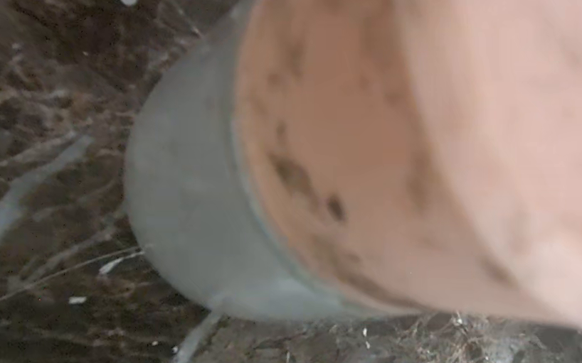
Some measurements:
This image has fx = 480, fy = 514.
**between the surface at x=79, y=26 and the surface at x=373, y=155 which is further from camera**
The surface at x=79, y=26, I'd say.

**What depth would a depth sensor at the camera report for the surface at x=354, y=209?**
Somewhere near 4 cm.

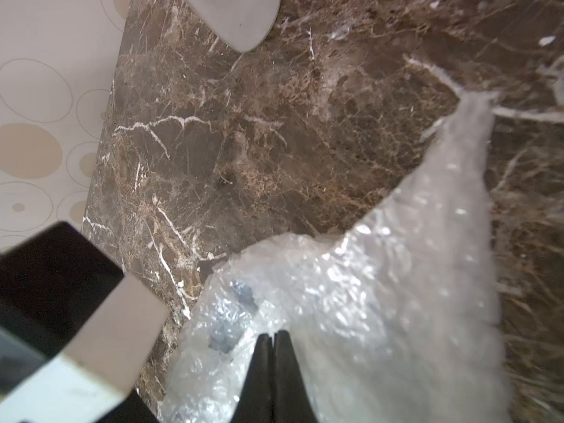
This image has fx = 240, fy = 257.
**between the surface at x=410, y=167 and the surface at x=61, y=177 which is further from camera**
The surface at x=61, y=177, I'd say.

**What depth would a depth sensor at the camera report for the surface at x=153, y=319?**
Somewhere near 8 cm.

